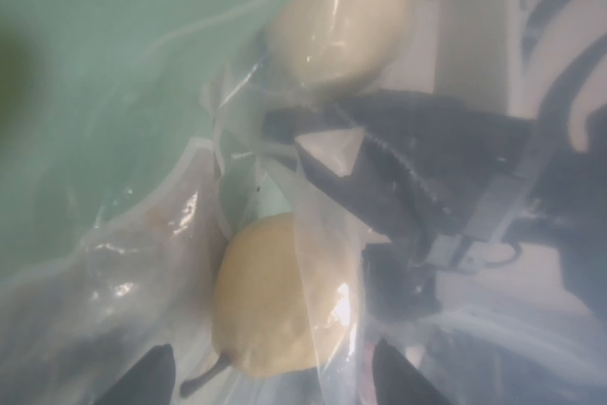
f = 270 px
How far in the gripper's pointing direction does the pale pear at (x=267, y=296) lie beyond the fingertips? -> about 0.7 in
